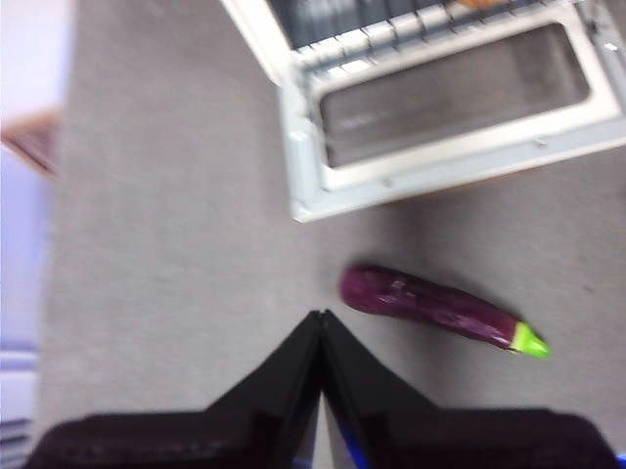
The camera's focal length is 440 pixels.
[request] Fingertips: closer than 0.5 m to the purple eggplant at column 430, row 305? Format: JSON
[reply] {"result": true}
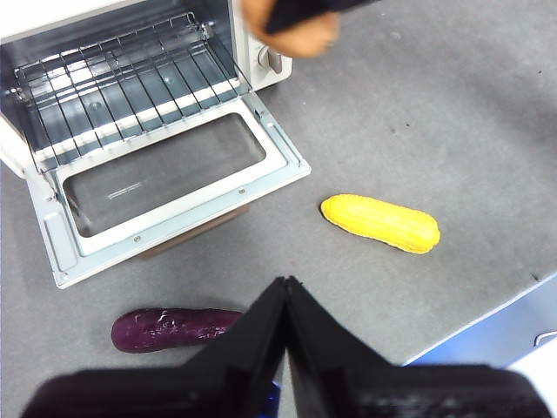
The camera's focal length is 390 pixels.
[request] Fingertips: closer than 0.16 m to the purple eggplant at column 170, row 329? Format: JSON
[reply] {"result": false}
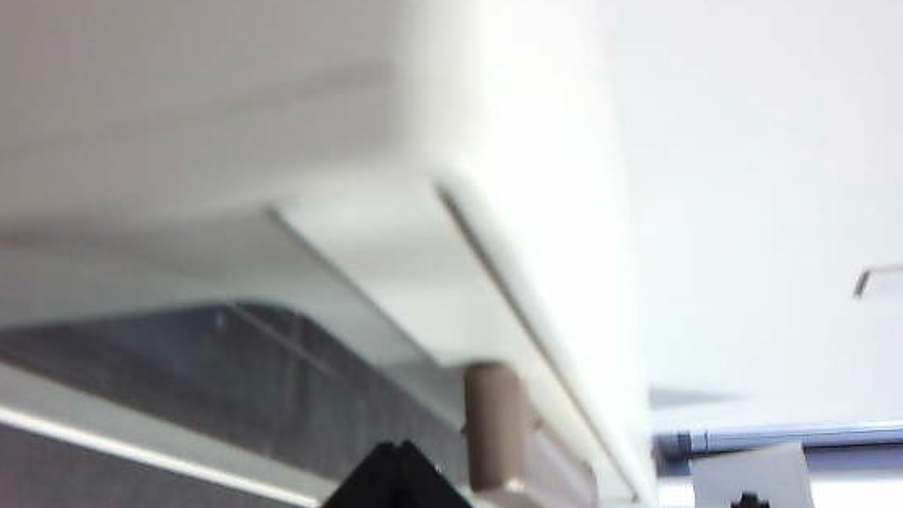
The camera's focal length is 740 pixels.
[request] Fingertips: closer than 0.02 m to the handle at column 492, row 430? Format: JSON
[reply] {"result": false}
